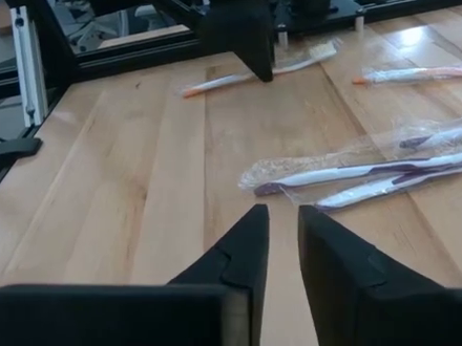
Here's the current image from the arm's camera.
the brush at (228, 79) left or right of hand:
Left.
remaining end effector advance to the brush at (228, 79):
0.311 m.
